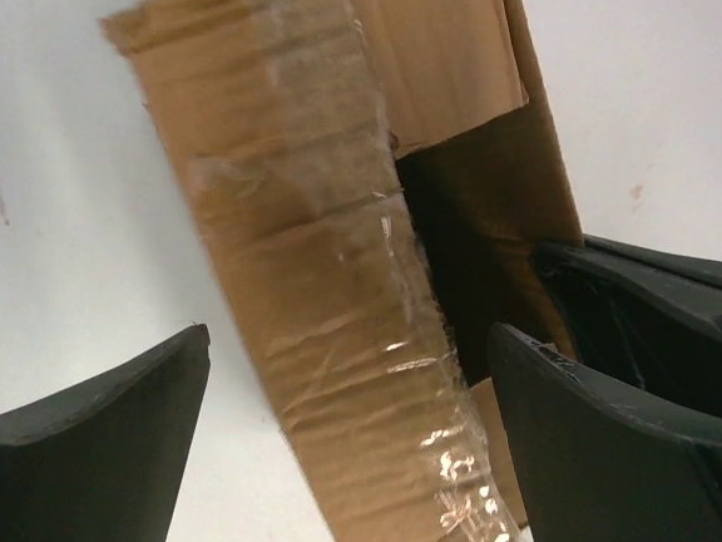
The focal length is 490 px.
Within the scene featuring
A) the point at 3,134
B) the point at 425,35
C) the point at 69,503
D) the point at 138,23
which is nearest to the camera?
the point at 69,503

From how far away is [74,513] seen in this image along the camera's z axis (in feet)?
0.251

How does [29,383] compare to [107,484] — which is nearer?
[107,484]

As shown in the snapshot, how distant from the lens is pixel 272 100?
4.84 inches

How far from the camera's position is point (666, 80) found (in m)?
0.315

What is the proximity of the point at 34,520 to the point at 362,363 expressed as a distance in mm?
84

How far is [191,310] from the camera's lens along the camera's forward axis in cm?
26.4

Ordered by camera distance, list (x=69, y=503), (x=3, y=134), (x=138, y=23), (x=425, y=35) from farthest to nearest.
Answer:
(x=3, y=134) → (x=425, y=35) → (x=138, y=23) → (x=69, y=503)

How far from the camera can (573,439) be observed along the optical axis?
0.305 ft

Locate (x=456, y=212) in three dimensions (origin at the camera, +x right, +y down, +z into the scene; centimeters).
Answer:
(4.3, -2.6, 22.2)

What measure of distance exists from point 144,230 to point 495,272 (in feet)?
0.581

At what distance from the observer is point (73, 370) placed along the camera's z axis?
253 mm

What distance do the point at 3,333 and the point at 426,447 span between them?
22.3cm

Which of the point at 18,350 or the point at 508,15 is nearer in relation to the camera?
the point at 508,15

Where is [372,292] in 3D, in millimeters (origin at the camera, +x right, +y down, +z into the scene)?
(3, 6, 133)

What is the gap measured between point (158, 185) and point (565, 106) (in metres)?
0.241

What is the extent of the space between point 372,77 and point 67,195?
0.605 ft

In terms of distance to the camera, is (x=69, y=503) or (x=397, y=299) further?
(x=397, y=299)

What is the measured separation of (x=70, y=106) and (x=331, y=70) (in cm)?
17.2

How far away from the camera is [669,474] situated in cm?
6.5

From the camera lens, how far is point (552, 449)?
10.3cm

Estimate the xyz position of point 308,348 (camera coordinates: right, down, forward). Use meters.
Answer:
(-0.015, 0.021, 0.134)

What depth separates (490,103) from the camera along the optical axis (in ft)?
0.486
